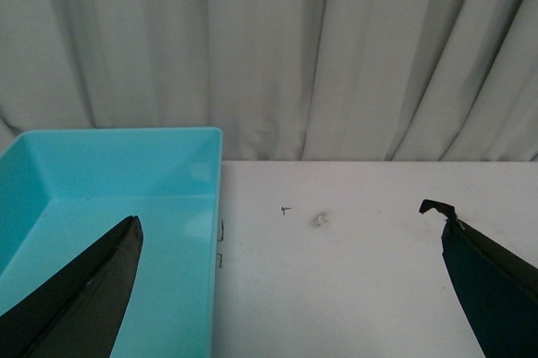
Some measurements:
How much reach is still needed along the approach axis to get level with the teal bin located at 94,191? Looking down the gripper's axis, the fingertips are behind the teal bin located at 94,191 by 30.7 cm.
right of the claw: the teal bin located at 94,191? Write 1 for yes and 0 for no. 0
